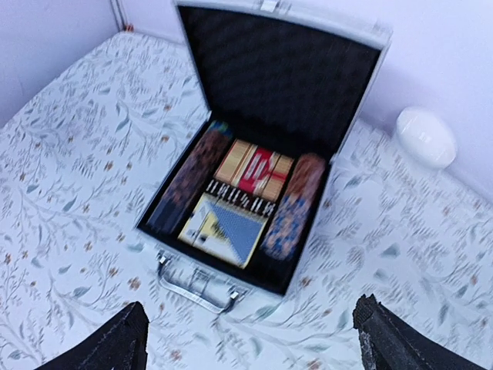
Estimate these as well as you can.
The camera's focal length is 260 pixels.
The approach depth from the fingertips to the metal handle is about 15cm.
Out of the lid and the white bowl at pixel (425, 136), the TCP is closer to the lid.
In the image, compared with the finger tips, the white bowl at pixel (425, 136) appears higher.
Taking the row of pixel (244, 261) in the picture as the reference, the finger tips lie below it.
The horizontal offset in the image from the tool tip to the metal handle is 7cm left.
